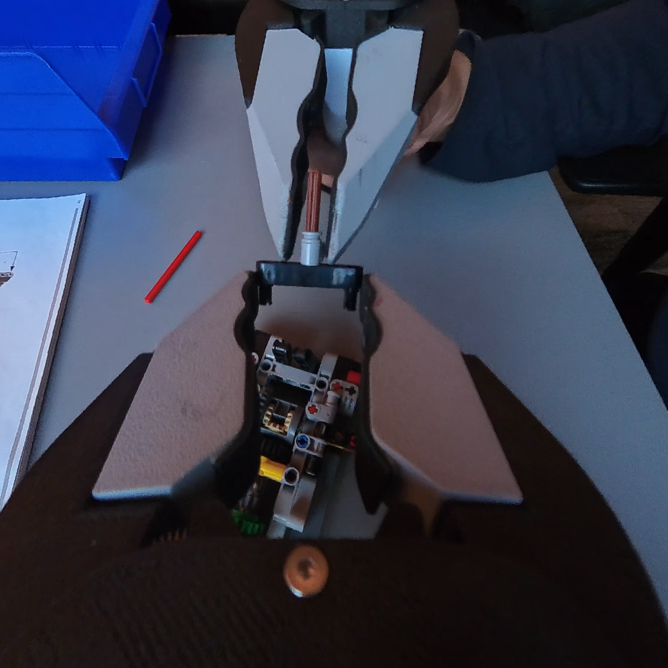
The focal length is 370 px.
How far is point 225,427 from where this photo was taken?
2.93 inches

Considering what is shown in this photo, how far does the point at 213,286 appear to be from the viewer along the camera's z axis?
242 mm

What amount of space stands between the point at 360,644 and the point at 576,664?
2.4 cm

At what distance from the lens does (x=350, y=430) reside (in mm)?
190

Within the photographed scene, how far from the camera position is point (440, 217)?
278mm

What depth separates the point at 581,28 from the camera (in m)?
0.250

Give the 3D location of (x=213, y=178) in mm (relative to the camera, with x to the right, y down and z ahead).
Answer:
(-96, -124, 282)

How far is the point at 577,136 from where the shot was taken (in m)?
0.271

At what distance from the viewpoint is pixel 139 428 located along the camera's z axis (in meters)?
0.073

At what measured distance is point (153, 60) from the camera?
28.9 centimetres

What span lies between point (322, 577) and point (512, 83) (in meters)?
0.302

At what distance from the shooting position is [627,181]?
13.35 inches

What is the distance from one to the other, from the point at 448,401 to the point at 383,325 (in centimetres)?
2.9

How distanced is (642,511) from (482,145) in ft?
0.774

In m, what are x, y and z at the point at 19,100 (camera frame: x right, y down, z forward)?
(-0.189, -0.140, 0.202)

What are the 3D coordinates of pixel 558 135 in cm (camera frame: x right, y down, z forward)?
(15.9, -14.3, 26.8)
